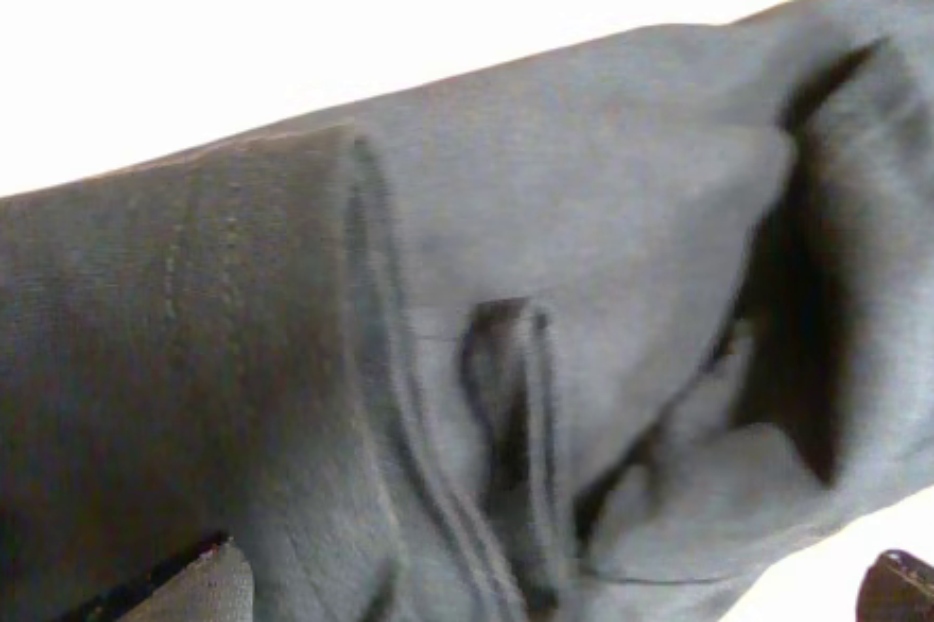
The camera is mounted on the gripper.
Give me the depth of the dark cloth located at (x=523, y=336). -> 15 centimetres.
Gripper pointing at the dark cloth located at (x=523, y=336) with under 2 centimetres of offset from its axis? (Y/N) -> Y.
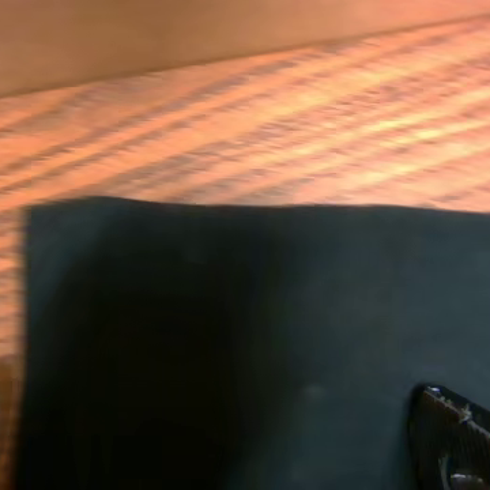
Give me the depth of the dark cloth located at (x=242, y=328). -> 11 centimetres.
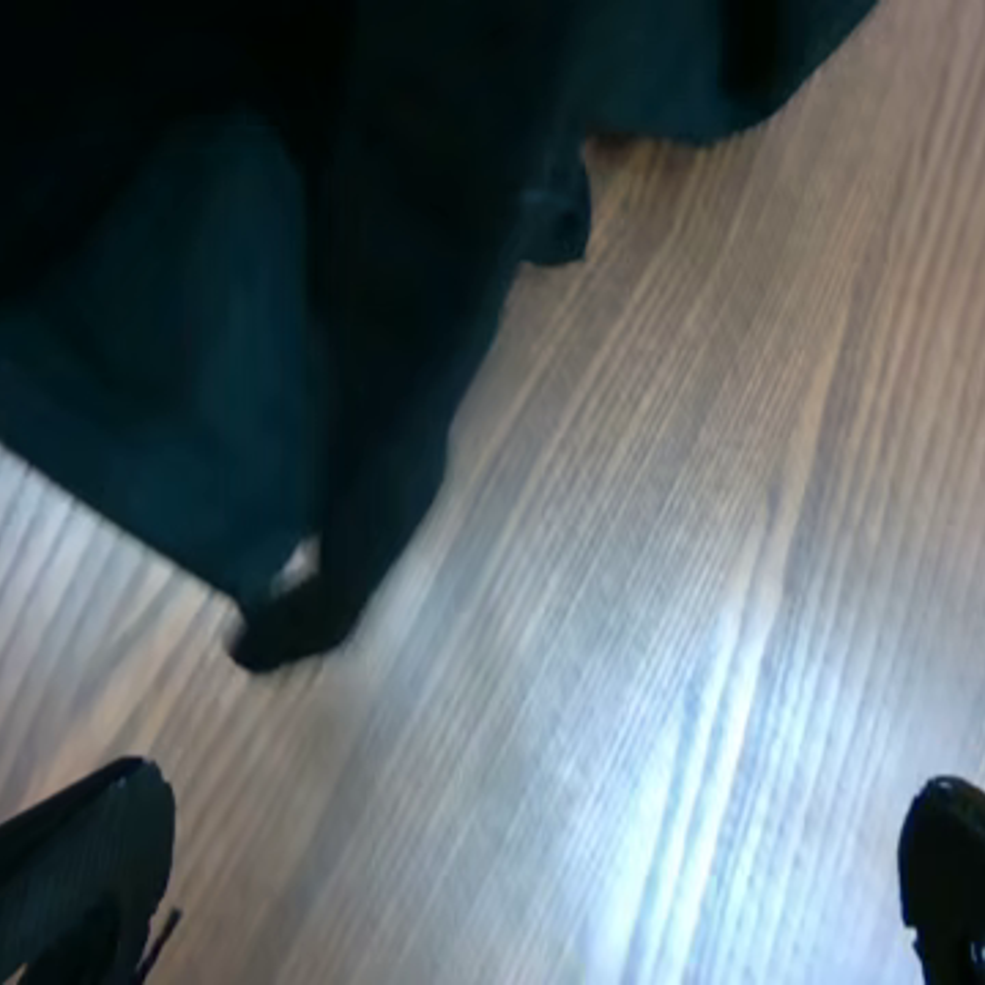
Give me the depth of the dark cloth located at (x=173, y=214). -> 24 centimetres.
